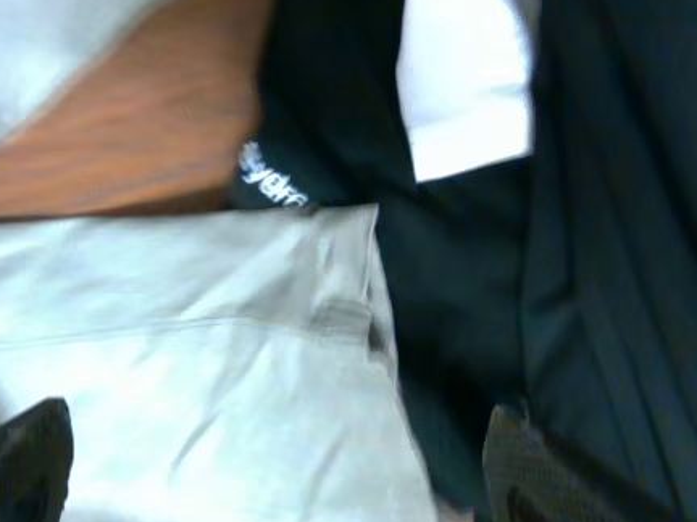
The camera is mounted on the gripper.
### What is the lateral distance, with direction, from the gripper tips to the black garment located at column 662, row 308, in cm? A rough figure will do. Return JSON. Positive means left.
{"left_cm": -14}

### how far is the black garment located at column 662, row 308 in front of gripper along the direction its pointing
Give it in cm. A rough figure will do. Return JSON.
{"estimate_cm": 10}

